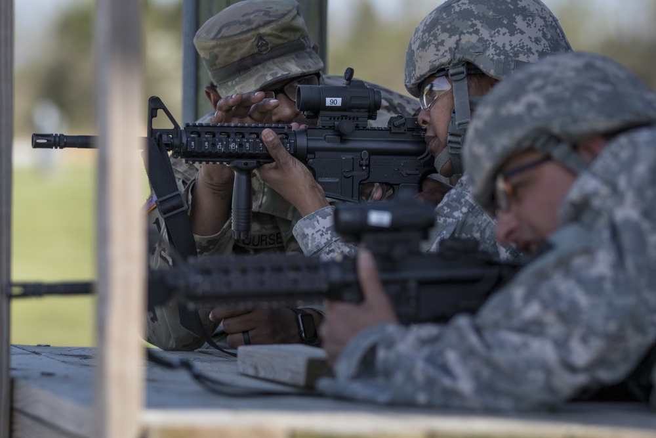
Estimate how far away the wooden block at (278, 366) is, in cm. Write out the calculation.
Endpoints: (236, 359), (330, 369)
True size ≈ 26.0 cm
Size in pixels = √((330 − 236)² + (369 − 359)²) = 95 px
Focal length ≈ 1820 px
Depth = focal length × true size / size in pixels = 1820 × 26.0 / 95 = 498.1 cm
